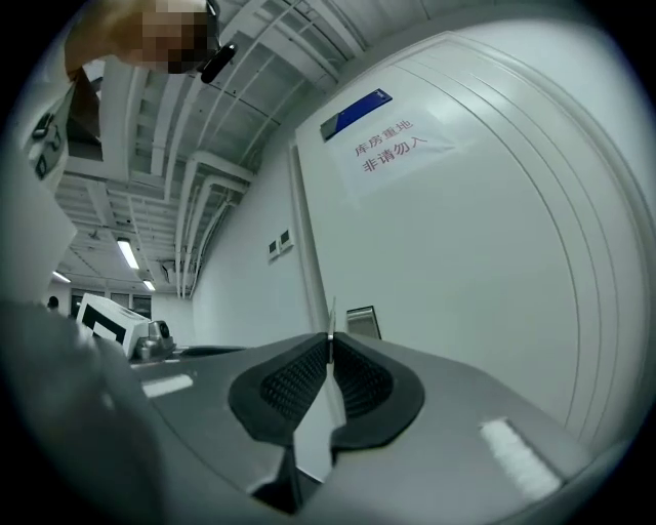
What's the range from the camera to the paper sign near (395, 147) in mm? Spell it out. three hundred thirty-eight millimetres
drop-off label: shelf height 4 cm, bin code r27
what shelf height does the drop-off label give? the label gives a shelf height of 4 cm.
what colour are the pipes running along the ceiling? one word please white
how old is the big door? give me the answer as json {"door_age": null, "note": "can't tell from the photo"}
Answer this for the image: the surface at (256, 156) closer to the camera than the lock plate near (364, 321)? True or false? false
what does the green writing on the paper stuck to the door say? the writing on the paper is red, not green, and it says 库房重地 非请勿入.
